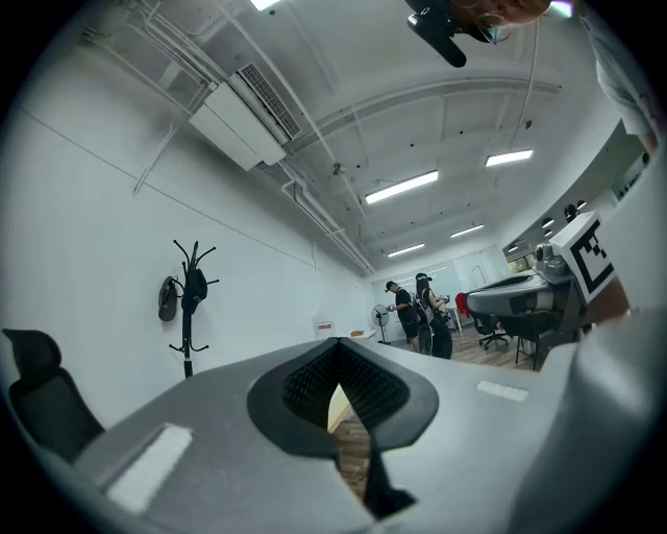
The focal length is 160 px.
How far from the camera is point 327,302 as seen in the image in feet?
9.207

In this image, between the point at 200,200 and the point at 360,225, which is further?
the point at 360,225

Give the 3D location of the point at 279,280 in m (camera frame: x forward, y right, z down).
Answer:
(1.843, -0.664, 0.176)

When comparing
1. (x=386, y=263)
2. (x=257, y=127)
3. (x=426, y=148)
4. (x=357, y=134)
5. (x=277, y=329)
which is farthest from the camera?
(x=386, y=263)

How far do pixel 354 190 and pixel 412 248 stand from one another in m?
3.004

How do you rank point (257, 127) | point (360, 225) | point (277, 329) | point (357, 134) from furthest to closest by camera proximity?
point (360, 225), point (357, 134), point (277, 329), point (257, 127)

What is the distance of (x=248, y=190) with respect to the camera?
5.540 ft

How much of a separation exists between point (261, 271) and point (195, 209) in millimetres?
875

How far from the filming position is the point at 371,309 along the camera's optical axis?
17.699 feet

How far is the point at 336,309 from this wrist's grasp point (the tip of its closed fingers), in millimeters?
3059

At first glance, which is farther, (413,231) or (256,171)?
(413,231)

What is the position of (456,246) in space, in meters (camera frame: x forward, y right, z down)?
(4.712, 4.300, -0.665)

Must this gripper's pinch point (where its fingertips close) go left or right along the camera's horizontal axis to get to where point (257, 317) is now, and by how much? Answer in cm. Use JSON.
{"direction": "left", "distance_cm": 75.1}

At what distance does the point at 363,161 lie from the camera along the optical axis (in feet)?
7.710

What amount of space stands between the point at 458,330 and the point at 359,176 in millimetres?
5214

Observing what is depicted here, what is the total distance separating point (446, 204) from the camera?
12.393 ft

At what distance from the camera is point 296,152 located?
1.815m

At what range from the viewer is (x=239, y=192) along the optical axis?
5.071ft

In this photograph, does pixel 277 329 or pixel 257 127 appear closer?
pixel 257 127

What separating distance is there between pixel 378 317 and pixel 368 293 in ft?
3.642

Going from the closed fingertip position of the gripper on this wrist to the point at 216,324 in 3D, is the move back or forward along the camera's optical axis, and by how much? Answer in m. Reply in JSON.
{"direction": "forward", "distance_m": 0.891}

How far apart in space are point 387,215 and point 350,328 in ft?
9.984

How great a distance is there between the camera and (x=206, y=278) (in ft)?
3.385

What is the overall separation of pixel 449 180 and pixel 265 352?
462.1 centimetres

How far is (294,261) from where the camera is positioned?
7.303ft

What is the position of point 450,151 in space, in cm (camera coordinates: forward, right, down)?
(217.3, 218.1, -214.3)

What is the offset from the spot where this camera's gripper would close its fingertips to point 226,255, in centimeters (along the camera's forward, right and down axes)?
(114.8, -98.1, -14.8)
